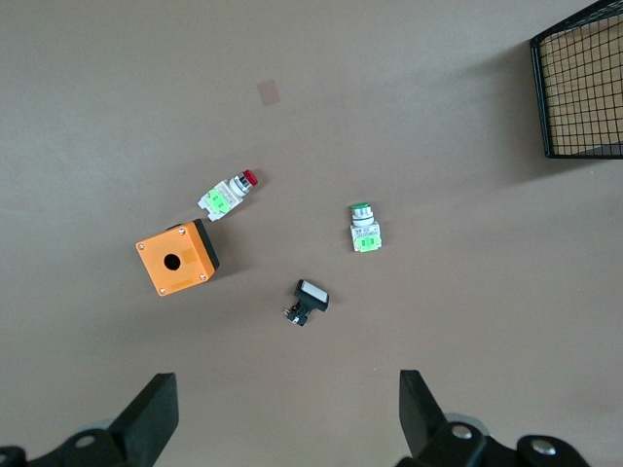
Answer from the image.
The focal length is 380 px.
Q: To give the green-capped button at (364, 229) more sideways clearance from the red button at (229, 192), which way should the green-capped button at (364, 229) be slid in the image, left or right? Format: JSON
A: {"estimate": "right"}
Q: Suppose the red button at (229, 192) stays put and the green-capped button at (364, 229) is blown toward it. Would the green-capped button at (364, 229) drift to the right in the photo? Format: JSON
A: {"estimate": "no"}
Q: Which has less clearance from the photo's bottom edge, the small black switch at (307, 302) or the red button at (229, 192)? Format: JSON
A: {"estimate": "the small black switch"}
